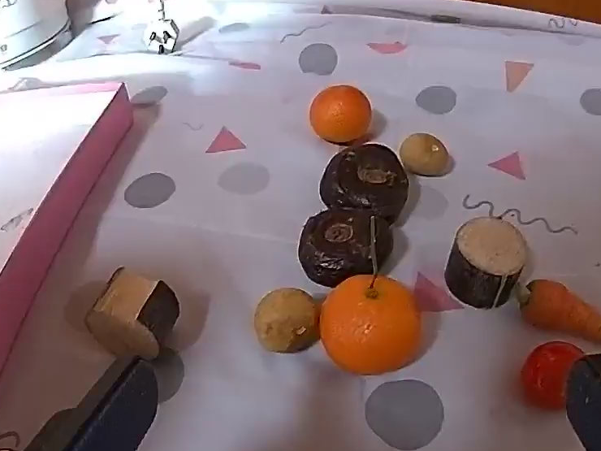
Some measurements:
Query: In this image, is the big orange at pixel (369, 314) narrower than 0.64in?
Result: no
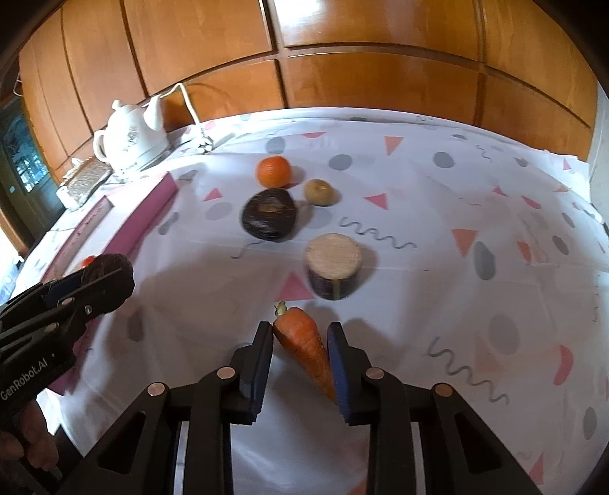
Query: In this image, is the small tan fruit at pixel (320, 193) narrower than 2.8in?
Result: yes
